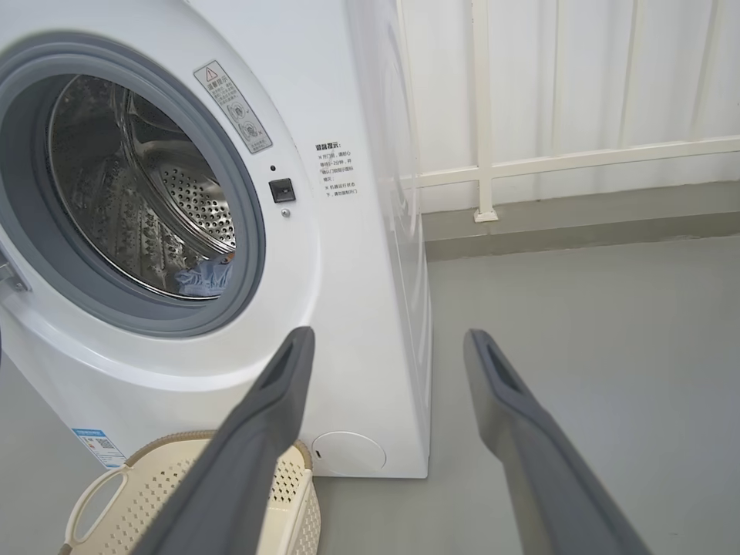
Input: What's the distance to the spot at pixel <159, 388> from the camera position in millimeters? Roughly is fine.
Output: It's 530 millimetres away.
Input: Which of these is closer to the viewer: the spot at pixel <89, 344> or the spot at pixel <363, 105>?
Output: Looks like the spot at pixel <363, 105>.
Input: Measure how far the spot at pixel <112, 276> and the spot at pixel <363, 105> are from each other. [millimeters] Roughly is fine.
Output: It's about 449 millimetres.
